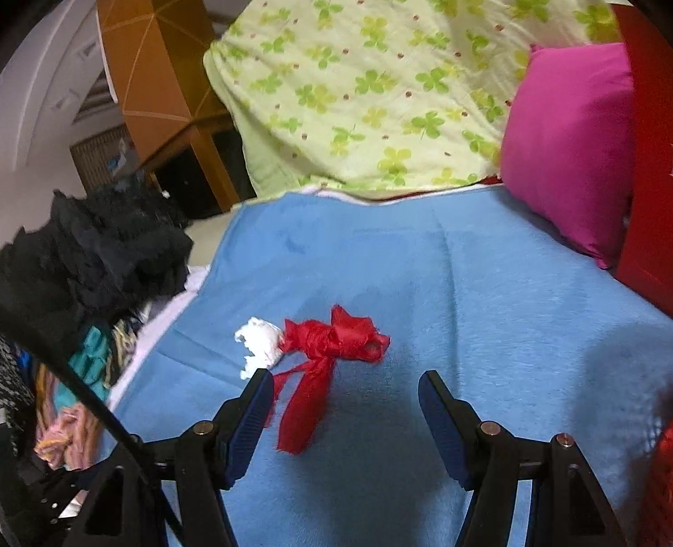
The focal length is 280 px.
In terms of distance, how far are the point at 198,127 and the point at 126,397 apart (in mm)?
851

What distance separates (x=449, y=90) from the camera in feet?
2.106

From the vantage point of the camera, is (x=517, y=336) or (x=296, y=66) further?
(x=296, y=66)

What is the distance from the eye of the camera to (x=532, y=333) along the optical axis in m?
0.206

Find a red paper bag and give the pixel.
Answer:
(666, 162)

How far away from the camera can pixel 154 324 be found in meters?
0.553

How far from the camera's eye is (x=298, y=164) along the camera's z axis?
91.2cm

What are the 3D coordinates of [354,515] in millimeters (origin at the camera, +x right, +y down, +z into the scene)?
(11, 169, 138)

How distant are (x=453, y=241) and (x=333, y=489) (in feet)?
1.150

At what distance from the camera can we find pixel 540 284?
0.822 ft

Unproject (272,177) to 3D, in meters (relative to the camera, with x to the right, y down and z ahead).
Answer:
(-0.242, -0.370, 0.988)

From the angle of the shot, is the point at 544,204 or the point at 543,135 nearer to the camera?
the point at 543,135

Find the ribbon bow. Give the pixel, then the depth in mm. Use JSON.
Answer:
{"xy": [330, 355], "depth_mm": 260}

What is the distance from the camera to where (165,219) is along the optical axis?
750 mm

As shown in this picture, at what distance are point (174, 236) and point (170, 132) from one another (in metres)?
0.468

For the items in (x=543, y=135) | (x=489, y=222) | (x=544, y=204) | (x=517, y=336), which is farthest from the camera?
(x=489, y=222)

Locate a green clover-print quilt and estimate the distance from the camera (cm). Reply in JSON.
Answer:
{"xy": [375, 82], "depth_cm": 70.8}

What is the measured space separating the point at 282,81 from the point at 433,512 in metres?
1.075

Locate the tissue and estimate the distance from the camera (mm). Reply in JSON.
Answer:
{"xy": [258, 344], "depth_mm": 293}

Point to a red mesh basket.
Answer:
[672,472]

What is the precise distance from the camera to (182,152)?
83.2 centimetres

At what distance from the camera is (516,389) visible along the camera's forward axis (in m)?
0.173
